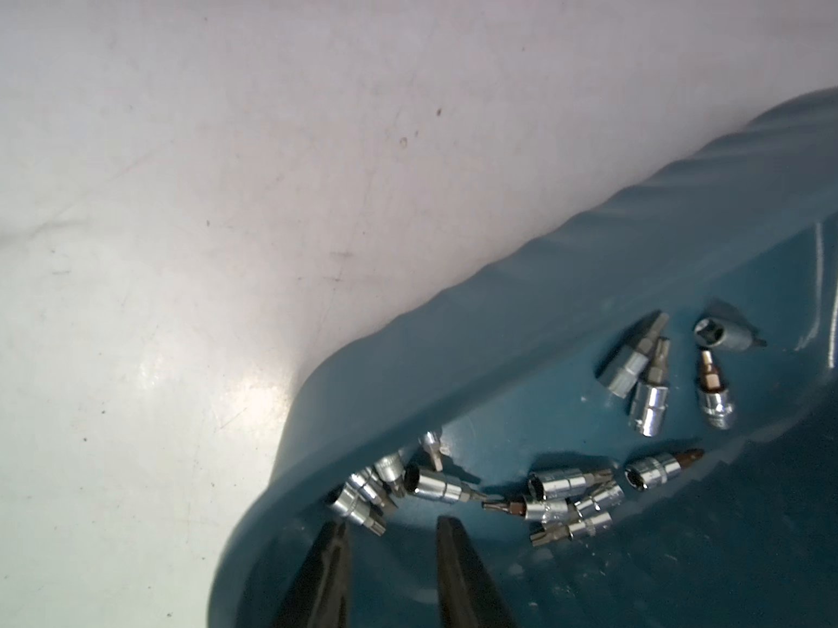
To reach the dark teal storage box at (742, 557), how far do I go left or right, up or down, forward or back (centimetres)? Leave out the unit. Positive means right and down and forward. [15.1, 5.9, 3.0]
